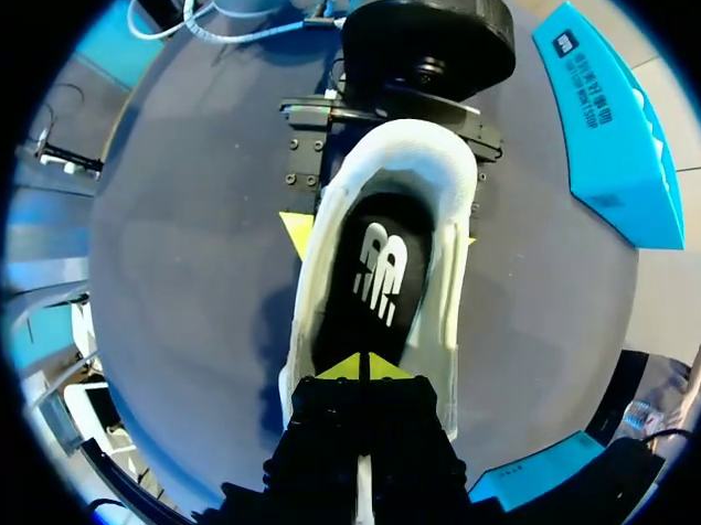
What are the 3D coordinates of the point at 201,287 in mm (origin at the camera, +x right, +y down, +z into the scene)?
(-135, 21, 178)

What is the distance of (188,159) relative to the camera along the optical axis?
0.565 feet

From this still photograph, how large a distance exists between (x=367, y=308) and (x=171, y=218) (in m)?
0.202

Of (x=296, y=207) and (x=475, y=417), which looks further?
(x=475, y=417)

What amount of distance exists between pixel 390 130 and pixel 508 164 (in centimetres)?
18.7

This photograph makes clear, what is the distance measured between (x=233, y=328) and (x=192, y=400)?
127mm

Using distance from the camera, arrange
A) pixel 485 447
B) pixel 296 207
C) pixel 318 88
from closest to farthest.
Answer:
1. pixel 296 207
2. pixel 318 88
3. pixel 485 447

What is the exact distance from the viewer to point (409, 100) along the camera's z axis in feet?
0.324

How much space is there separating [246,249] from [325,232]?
0.370 feet

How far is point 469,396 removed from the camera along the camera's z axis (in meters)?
0.186

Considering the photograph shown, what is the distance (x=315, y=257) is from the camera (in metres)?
0.095

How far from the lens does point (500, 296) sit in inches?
7.12

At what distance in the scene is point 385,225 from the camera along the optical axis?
5.43 inches

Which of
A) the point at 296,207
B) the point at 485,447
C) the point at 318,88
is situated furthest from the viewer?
the point at 485,447

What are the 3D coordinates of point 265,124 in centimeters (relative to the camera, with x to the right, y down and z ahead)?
(-7.8, -12.4, 17.2)

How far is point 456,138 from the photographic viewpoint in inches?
2.52

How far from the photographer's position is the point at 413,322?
142 mm

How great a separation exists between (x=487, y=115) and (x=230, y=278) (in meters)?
0.291

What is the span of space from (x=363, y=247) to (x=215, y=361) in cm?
17.8

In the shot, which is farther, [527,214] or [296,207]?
[527,214]

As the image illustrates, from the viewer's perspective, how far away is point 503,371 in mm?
185

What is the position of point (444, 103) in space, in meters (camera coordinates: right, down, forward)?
(0.049, -0.087, 0.096)
